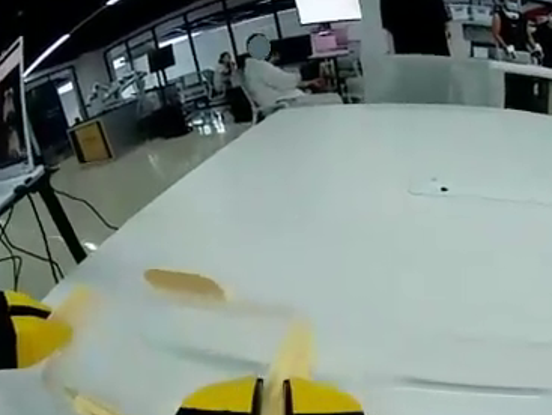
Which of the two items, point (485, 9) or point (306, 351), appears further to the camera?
point (485, 9)

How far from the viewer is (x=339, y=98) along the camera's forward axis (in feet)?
7.619

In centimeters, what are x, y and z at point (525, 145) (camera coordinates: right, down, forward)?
(53.4, -14.2, 51.4)

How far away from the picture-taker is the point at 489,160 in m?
0.476

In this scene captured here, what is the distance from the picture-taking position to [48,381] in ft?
0.738

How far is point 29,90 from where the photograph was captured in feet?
13.758

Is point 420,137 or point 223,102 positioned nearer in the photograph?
point 420,137

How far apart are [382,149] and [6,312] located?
615 mm

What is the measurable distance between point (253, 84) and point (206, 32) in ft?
12.225

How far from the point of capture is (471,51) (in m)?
3.537

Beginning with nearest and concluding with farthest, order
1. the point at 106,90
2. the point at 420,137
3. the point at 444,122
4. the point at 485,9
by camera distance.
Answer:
the point at 420,137 < the point at 444,122 < the point at 485,9 < the point at 106,90

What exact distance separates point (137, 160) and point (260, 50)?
2.274 meters

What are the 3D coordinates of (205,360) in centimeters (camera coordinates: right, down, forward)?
(-5.9, 12.8, 24.0)

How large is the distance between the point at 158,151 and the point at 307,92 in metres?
2.280

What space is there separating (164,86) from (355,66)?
2961mm

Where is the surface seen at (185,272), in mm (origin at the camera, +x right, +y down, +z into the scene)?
(-106, 77, 357)

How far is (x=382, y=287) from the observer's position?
0.278m

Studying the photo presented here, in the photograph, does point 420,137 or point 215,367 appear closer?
point 215,367

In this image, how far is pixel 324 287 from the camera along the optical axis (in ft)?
0.968

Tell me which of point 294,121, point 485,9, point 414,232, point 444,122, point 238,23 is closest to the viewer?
point 414,232

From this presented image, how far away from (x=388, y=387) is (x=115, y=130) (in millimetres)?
4712

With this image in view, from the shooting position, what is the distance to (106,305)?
325 millimetres

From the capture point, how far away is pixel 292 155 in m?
0.638
